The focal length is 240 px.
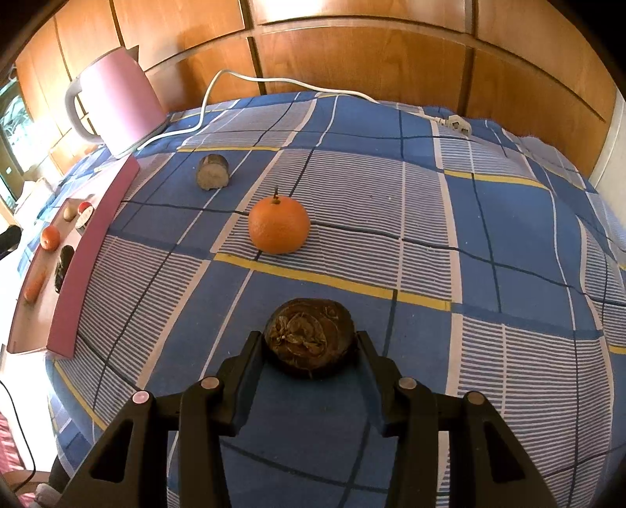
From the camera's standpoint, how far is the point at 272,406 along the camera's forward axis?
0.11 meters

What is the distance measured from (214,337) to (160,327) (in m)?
0.04

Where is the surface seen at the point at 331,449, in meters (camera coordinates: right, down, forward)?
(0.011, 0.084, 0.091)

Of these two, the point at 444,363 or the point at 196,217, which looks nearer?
the point at 444,363

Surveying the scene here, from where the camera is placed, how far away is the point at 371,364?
8.8 centimetres

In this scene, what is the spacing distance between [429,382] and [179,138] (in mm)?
435

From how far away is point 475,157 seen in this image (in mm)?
187

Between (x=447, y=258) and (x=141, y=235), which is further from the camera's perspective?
(x=141, y=235)

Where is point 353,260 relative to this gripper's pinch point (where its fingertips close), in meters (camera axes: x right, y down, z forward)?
(0.028, -0.044, 0.024)

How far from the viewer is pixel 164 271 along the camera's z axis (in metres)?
0.16

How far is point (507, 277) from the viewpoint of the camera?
13.3cm

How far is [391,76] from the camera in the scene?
0.958 ft

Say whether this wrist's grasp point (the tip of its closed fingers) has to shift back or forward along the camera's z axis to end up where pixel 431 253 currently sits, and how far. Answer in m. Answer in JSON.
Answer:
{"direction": "forward", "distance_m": 0.022}

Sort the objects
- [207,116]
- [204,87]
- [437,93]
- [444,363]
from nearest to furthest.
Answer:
[444,363], [437,93], [207,116], [204,87]

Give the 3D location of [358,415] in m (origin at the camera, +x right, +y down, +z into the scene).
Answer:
(0.025, 0.070, 0.101)

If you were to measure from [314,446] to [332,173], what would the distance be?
0.21m

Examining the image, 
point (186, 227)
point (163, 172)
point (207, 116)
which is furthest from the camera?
point (207, 116)

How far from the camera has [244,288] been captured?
0.15m

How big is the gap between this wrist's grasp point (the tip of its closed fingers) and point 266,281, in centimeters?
4.7

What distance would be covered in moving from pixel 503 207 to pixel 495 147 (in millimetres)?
156

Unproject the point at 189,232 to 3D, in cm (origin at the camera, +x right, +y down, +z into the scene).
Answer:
(-10.0, -3.4, 18.5)

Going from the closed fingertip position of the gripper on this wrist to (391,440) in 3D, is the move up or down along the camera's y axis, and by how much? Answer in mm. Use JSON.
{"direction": "down", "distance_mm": 45}

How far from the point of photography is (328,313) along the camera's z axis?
0.11 metres

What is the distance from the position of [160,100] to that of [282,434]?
71.7 cm

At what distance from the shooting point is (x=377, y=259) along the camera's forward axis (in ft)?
0.50

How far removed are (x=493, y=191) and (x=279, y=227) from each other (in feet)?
0.69

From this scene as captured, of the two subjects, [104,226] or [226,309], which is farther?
[104,226]
